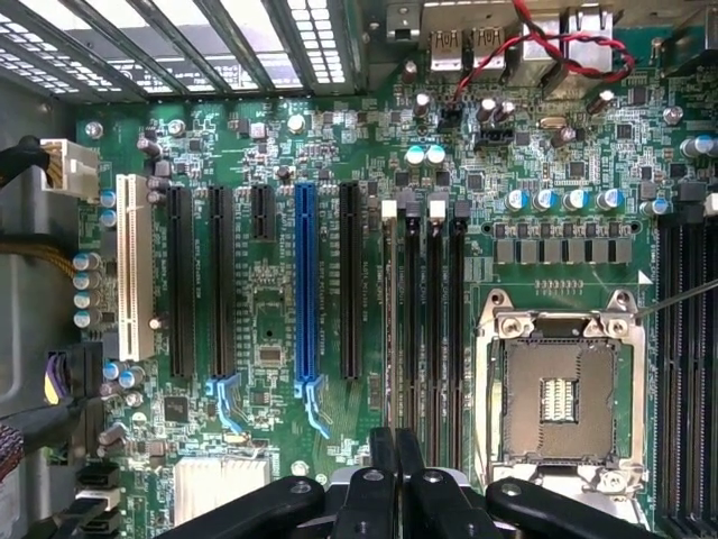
Operator: Quick one: depth of the point at [440, 160] (cm)?
Robot: 19.7
Operator: So how far away from us is the point at [100, 212] in this picture (cm)?
Robot: 21.6
Operator: distance camera the point at [361, 151]
In cm, please.
Robot: 20.8
Operator: Report the point-to-point distance between the point at [361, 151] and the point at [122, 504]. In cm, please.
Robot: 21.2
Operator: Give me the depth of the point at [499, 272]. In cm, please.
Robot: 20.4
Operator: Say how far the point at [487, 332] is from the point at [499, 272]. In cm, please.
Robot: 2.9
